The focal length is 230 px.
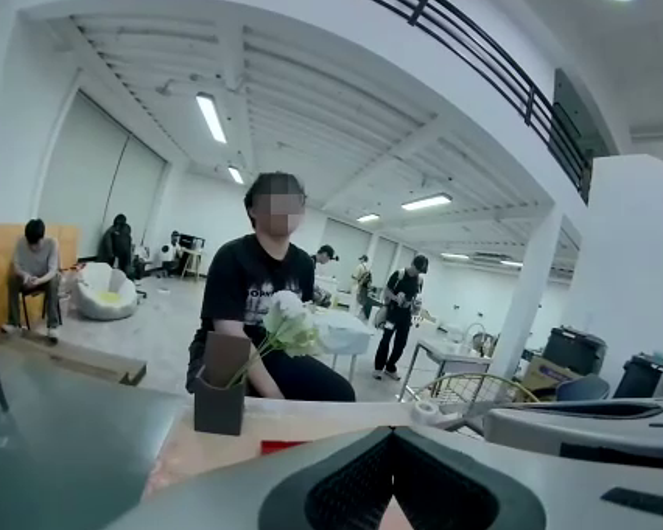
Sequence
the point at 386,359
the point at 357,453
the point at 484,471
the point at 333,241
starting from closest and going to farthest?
the point at 484,471 < the point at 357,453 < the point at 386,359 < the point at 333,241

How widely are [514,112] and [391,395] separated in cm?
303.5

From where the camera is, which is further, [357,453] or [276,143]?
[276,143]

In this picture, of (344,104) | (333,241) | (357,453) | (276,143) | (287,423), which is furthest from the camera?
(333,241)

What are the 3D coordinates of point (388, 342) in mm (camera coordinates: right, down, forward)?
(662, 926, 2634)

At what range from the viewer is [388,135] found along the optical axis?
102.05 inches

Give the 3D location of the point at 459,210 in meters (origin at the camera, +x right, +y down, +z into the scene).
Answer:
(2.296, -1.095, 3.940)

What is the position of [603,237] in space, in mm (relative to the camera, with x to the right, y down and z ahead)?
(3234, -568, 1743)

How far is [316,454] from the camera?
70mm

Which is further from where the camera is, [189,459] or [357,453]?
[189,459]

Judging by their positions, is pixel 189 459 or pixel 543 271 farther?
pixel 543 271

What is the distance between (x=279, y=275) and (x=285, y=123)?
2873 millimetres

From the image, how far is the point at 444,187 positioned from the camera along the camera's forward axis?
333.2 centimetres

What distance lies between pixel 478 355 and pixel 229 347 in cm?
215.6

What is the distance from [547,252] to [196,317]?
177.31 inches

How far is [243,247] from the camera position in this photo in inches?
33.45

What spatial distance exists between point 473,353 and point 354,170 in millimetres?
3353

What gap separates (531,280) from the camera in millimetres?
1896

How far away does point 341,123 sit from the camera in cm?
266.1

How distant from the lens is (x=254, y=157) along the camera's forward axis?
4282 mm

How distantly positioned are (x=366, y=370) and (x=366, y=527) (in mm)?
2909

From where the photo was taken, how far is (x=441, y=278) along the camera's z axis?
5103mm

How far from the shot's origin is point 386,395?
2131mm
